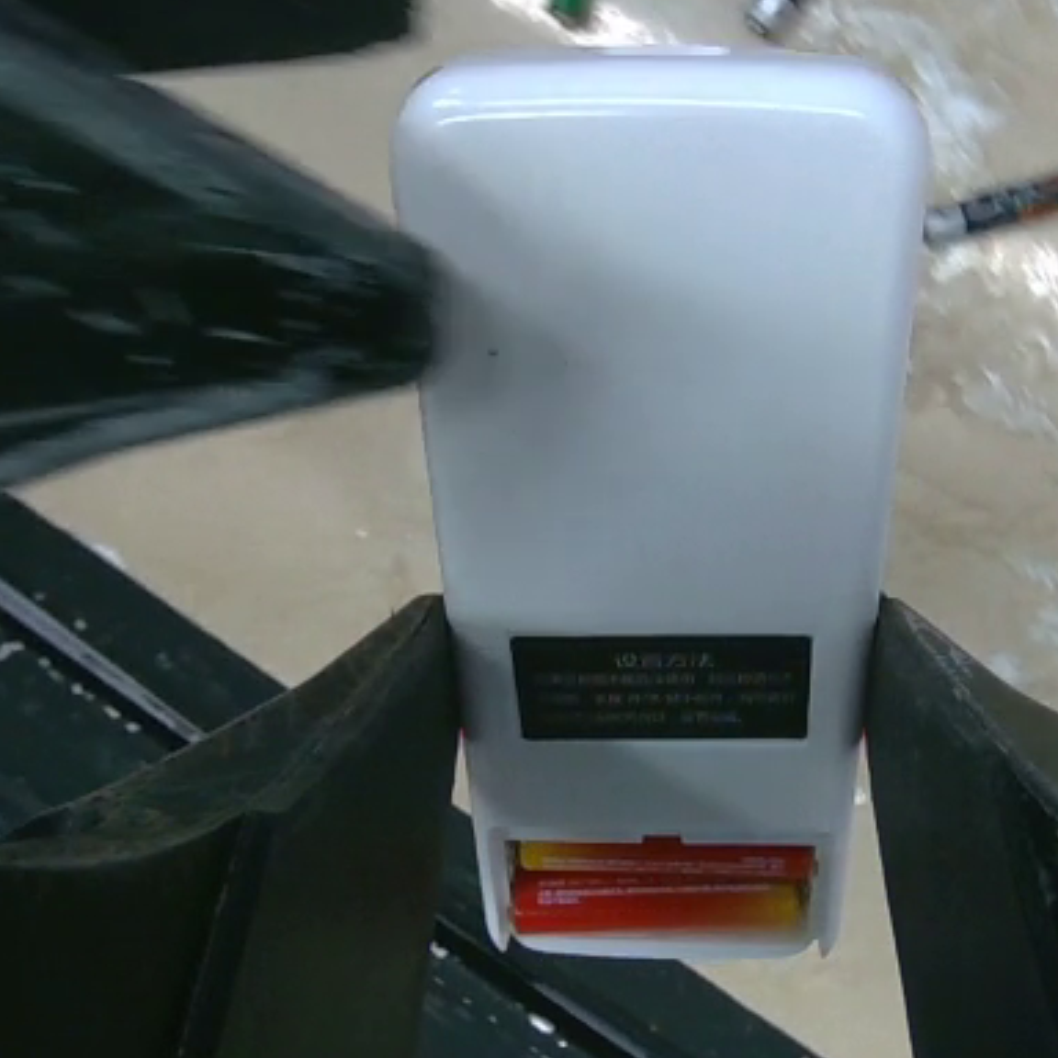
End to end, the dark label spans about 0.04m.
